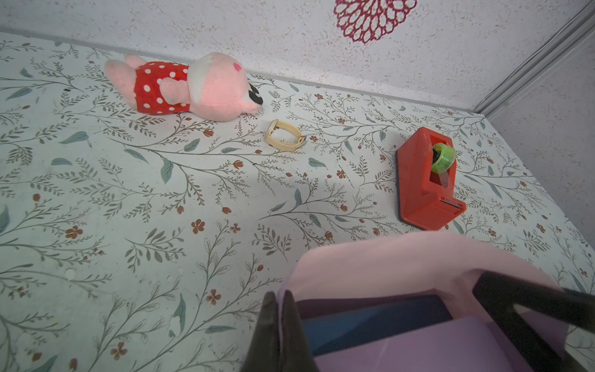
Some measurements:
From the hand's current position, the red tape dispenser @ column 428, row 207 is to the right.
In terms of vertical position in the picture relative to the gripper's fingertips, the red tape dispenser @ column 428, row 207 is further up.
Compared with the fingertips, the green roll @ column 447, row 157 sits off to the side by 26 centimeters right.
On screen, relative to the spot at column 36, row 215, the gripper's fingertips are lower.
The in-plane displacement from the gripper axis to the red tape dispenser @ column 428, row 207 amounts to 21 centimeters right and 7 centimeters down.
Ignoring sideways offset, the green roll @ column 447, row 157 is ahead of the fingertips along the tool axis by 23 centimeters.
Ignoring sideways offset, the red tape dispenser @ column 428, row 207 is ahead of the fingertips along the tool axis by 18 centimeters.
